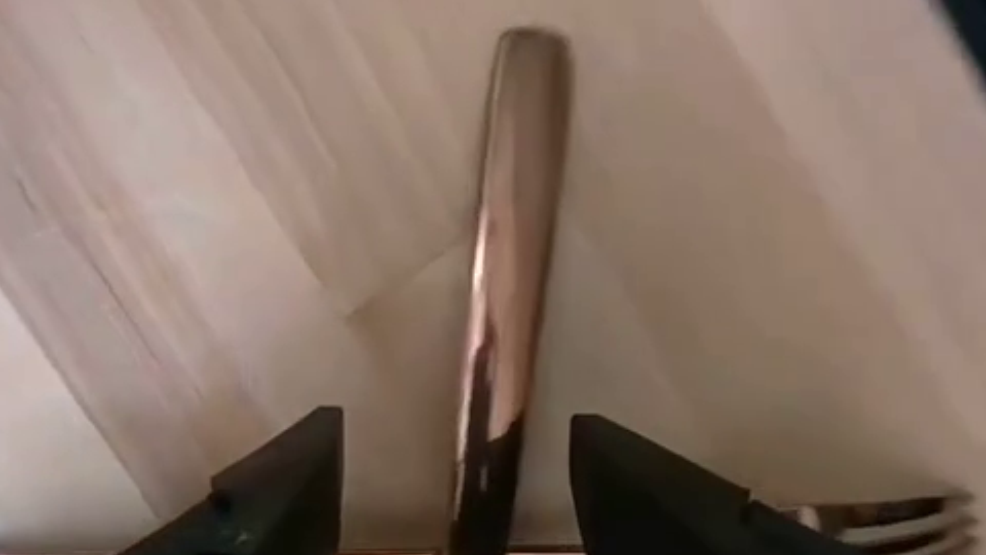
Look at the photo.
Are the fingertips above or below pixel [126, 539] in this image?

above

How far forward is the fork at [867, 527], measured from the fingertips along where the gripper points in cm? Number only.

1.8

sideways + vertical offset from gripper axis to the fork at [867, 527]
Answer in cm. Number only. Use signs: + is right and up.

[+8.4, -2.8]

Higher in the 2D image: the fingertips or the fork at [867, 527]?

the fingertips

